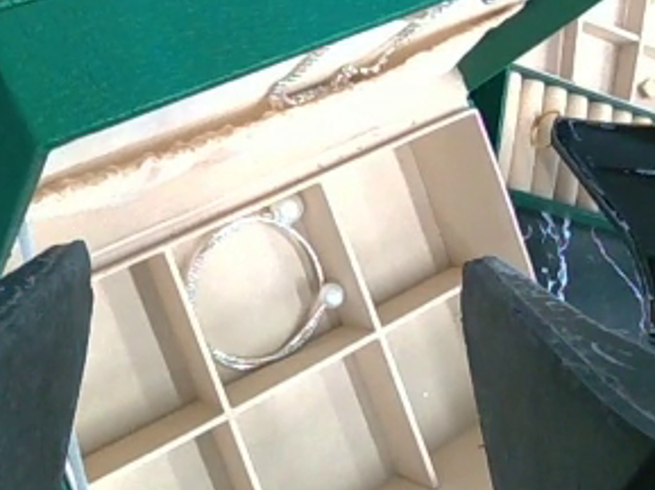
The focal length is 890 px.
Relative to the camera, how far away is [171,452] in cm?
38.9

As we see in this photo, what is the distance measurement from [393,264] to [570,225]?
0.13 metres

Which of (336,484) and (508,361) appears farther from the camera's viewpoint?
(336,484)

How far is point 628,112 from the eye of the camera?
508 millimetres

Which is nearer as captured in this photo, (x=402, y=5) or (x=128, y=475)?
(x=402, y=5)

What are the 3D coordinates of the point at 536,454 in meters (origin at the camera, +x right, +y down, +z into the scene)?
(0.026, 0.026, 0.113)

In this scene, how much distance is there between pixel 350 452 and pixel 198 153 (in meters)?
0.20

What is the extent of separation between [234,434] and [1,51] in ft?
0.81

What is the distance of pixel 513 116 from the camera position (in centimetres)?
46.7

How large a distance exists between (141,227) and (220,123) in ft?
0.19

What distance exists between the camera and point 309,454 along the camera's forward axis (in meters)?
0.42

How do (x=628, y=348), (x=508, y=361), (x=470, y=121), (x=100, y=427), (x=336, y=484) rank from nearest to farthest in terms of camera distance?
(x=628, y=348)
(x=508, y=361)
(x=100, y=427)
(x=470, y=121)
(x=336, y=484)

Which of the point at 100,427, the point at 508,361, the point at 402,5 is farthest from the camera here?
the point at 100,427

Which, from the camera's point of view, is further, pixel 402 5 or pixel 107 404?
pixel 107 404

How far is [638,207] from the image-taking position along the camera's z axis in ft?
1.39

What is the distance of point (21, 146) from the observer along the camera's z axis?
0.518ft

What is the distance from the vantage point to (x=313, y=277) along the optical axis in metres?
0.42

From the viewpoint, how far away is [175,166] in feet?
0.97

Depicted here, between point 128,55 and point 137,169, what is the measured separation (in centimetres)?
11.7

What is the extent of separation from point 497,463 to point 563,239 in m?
0.40

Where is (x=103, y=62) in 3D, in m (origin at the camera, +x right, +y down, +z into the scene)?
(-0.041, -0.033, 0.157)

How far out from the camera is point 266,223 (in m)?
0.41

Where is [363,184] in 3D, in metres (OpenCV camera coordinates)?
(0.017, -0.030, 0.436)
